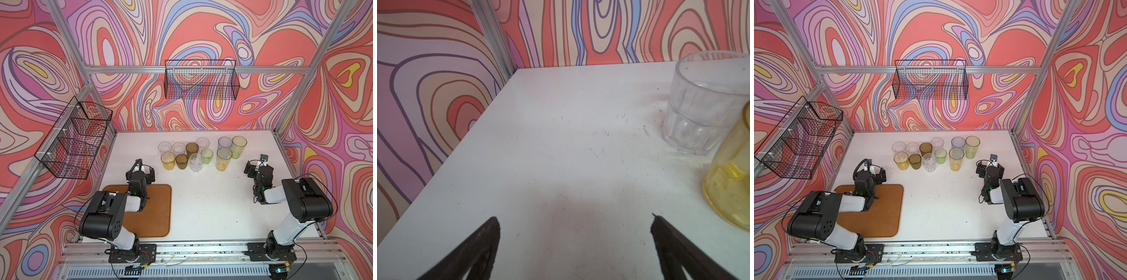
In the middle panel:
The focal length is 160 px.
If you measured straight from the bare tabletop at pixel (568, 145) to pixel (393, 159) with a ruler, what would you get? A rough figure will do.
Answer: 27 centimeters
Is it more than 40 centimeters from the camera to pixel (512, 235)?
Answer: no
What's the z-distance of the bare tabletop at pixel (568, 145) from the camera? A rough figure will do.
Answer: 24 centimeters
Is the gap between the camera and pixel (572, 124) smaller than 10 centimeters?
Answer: no
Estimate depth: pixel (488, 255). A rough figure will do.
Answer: 9 centimeters
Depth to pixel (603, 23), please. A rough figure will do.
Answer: 35 centimeters
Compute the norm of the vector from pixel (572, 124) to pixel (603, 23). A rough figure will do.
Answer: 26 centimeters
